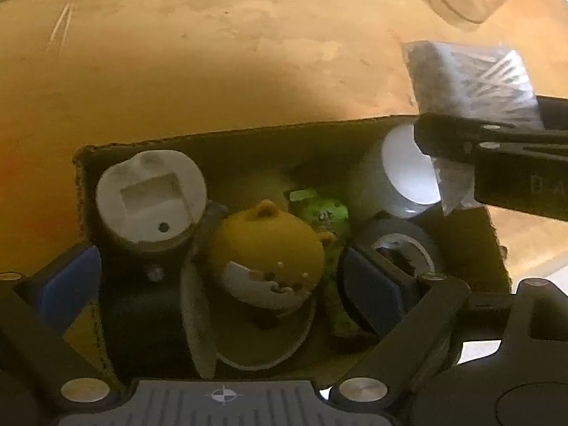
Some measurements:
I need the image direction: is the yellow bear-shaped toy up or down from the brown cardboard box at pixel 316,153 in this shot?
down

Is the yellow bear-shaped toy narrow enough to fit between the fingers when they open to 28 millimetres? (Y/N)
N

